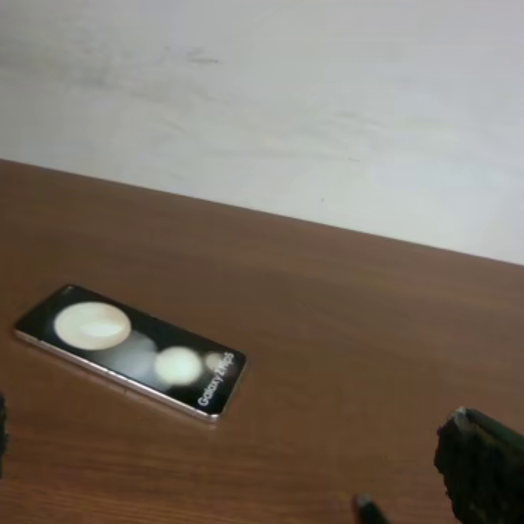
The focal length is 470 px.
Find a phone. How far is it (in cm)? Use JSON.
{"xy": [130, 347], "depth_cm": 35.0}
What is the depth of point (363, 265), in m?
0.555
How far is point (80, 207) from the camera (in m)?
0.534
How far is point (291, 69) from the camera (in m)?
0.547
